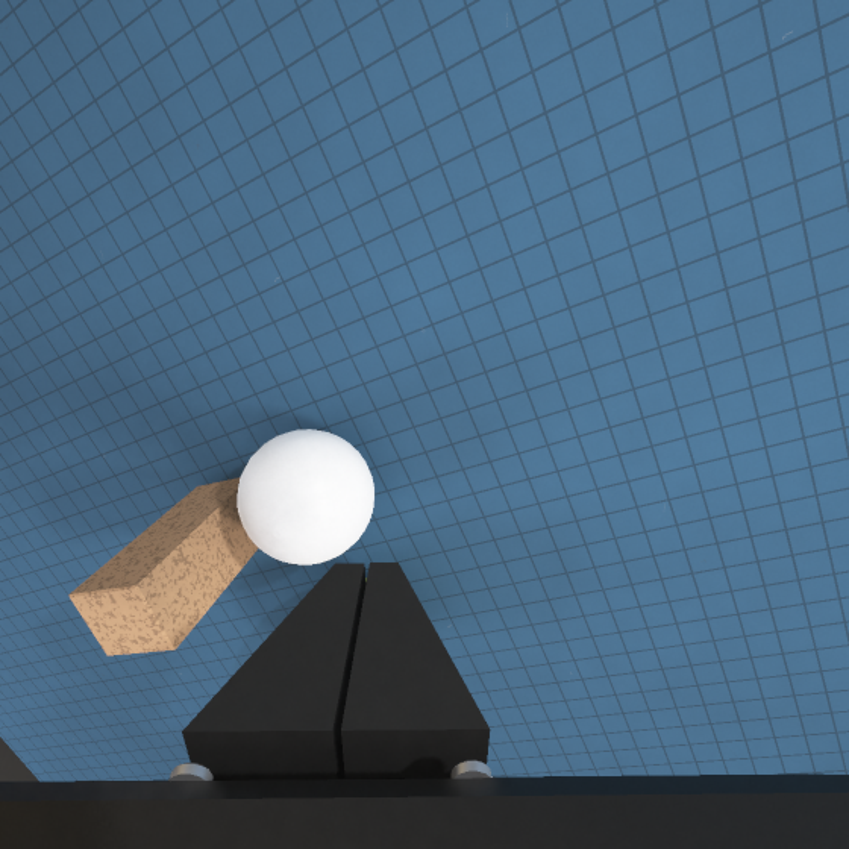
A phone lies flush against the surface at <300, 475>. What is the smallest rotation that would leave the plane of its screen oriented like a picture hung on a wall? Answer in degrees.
39
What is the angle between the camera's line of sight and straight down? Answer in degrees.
27
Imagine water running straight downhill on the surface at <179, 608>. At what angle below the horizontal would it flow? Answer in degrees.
90
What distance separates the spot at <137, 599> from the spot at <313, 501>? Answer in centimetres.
7.0
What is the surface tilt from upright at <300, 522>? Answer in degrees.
68
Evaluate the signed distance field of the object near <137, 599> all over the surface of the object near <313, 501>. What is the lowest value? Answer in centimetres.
1.5
